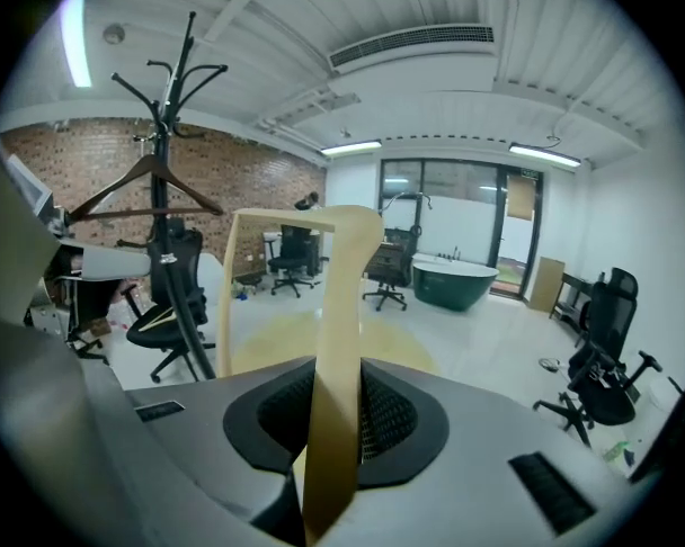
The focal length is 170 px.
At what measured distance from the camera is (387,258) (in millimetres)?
3208

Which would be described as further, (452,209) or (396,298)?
(452,209)

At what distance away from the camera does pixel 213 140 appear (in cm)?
213.4

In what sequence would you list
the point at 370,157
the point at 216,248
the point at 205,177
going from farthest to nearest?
the point at 370,157, the point at 216,248, the point at 205,177

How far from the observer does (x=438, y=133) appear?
2912 mm

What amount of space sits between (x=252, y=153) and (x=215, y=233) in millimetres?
1864

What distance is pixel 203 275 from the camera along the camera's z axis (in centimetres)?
217.7

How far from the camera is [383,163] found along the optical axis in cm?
438.0

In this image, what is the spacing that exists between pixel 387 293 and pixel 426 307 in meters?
0.766

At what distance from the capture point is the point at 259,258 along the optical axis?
12.270ft

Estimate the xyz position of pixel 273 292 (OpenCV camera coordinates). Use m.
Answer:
(-1.252, 0.344, 2.971)

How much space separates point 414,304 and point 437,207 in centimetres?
274.4

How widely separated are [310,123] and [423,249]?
415.4 cm

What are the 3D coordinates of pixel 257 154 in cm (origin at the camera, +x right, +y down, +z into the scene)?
(-181.6, -255.6, 298.2)

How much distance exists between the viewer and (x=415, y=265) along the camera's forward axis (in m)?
3.112

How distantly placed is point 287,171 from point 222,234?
2256 mm

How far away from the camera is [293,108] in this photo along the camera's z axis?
2137 millimetres

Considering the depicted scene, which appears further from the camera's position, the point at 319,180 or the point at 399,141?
the point at 319,180

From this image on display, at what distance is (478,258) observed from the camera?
12.151 ft

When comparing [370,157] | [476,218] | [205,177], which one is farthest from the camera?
[370,157]

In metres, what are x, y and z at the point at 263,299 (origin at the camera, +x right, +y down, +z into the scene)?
(-1.350, 0.461, 2.753)

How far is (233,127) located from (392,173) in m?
4.067

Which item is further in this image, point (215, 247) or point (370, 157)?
point (370, 157)
